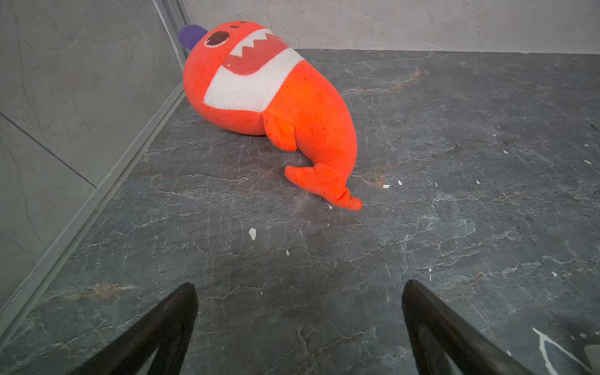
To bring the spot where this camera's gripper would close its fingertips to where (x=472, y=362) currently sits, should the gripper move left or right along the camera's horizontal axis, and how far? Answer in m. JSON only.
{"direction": "right", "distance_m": 0.049}

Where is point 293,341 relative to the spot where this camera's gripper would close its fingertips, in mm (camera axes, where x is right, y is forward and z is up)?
(-3, 41, -48)

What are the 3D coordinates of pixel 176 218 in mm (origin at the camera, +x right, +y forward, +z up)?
(-112, 191, -35)

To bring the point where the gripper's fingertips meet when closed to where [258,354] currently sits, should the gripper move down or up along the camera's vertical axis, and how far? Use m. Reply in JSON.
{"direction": "down", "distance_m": 0.054}

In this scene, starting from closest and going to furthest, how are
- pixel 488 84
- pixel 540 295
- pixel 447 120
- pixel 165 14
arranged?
pixel 540 295 < pixel 447 120 < pixel 488 84 < pixel 165 14

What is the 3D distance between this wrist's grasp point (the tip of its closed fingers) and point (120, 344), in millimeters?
62

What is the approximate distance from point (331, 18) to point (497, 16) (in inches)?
10.37

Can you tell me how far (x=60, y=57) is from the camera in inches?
8.98

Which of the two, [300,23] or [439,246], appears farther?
[300,23]

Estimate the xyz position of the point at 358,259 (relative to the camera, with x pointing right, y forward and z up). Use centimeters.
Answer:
(4.6, 16.3, -6.0)

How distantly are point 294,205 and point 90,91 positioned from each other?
0.951 feet

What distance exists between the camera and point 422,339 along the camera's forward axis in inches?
3.20

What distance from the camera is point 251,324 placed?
5.57 inches

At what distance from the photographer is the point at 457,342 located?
0.212 feet

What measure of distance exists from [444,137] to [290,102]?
0.181 metres

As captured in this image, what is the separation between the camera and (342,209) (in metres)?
0.189

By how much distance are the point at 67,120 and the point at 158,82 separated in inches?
6.17

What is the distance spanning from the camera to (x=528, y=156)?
0.215 meters

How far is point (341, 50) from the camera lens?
0.365 metres

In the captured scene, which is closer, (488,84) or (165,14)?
(488,84)

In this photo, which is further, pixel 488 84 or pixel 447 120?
pixel 488 84

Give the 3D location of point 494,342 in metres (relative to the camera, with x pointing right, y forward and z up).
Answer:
(0.122, 0.131, -0.097)

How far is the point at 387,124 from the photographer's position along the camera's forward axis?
252mm

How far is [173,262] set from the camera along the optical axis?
0.167 meters

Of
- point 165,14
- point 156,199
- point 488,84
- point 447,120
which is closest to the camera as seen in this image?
point 156,199

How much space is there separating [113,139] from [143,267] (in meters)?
0.217
